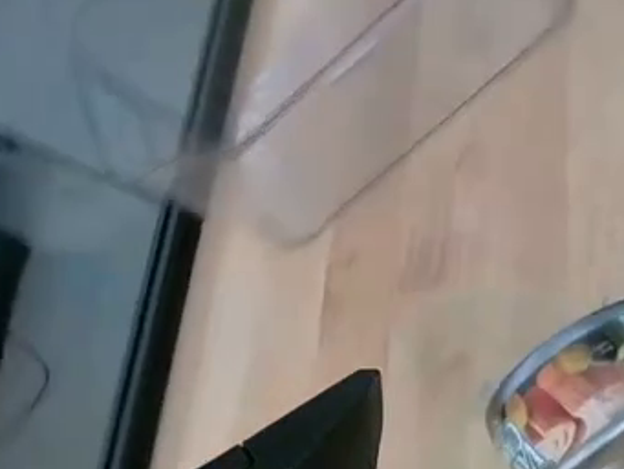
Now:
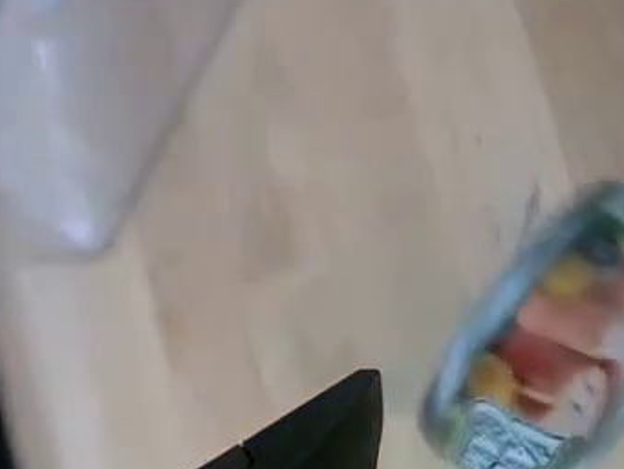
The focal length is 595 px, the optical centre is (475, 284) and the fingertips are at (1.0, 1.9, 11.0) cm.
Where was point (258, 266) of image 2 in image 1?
[414, 281]
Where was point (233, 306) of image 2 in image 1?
[384, 306]
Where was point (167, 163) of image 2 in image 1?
[377, 193]
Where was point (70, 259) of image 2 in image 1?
[275, 242]
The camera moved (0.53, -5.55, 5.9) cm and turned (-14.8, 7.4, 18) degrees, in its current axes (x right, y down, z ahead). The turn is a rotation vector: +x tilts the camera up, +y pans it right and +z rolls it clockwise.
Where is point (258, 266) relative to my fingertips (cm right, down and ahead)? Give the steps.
Match in image 1: (414, 281)
Lens distortion: small
Without the rotation = (414, 281) rotated by (14.8, -7.4, -18) degrees = (310, 157)
Disparity in y = 157 - 266 = -109 px
Pixels from centre = 157 - 284 = -127 px
Depth = (focal length * move down - pixels from centre * move ahead) / disparity = (595 * (-5.55) - (-127) * 5.9) / (-109) = (-3302.25 - (-749.3)) / (-109) = -2552.95 / (-109) = 23.4 cm
Right of the camera = (x - centre x) * depth / focal length = (258 - 475) * 23.4 / 595 = -8.5 cm
Down from the camera = (y - centre y) * depth / focal length = (266 - 284) * 23.4 / 595 = -0.7 cm
Offset = (right, down, depth) - fingertips = (-8.5, -0.7, 23.4) - (1.0, 1.9, 11.0) = (-9.5, -2.6, 12.4) cm
Would the fingertips close on that exact spot? no
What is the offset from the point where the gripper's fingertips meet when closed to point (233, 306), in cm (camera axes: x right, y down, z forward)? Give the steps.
Match in image 1: (384, 306)
Lens distortion: small
Without the rotation = (384, 306) rotated by (14.8, -7.4, -18) degrees = (289, 192)
Disparity in y = 192 - 306 = -114 px
Pixels from centre = 192 - 284 = -92 px
Depth = (focal length * move down - pixels from centre * move ahead) / disparity = (595 * (-5.55) - (-92) * 5.9) / (-114) = (-3302.25 - (-542.8)) / (-114) = -2759.45 / (-114) = 24.2 cm
Right of the camera = (x - centre x) * depth / focal length = (233 - 475) * 24.2 / 595 = -9.8 cm
Down from the camera = (y - centre y) * depth / focal length = (306 - 284) * 24.2 / 595 = 0.9 cm
Offset = (right, down, depth) - fingertips = (-9.8, 0.9, 24.2) - (1.0, 1.9, 11.0) = (-10.8, -1.0, 13.2) cm
Would the fingertips close on that exact spot? no
